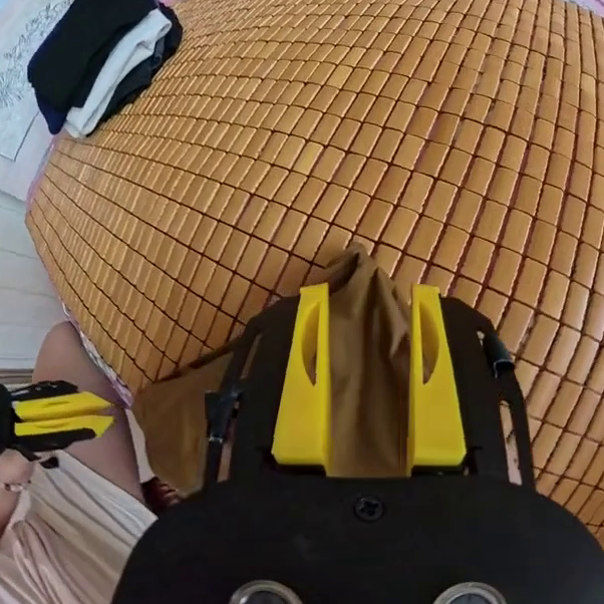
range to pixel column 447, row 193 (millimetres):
186
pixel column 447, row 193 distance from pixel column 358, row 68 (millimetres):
176
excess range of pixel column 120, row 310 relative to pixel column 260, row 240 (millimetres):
69
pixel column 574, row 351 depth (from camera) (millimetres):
135
